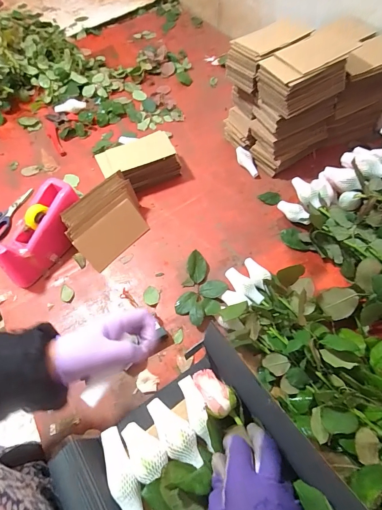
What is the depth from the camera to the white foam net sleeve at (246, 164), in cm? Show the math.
Edge pixels: (240, 146), (253, 177)
Real size parallel to the image plane ≈ 7.8 cm
Size in pixels = √((253 − 240)² + (177 − 146)²) = 34 px
Focal length ≈ 310 px
Depth = focal length × real size ÷ size in pixels = 310 × 7.8 ÷ 34 = 71.1 cm
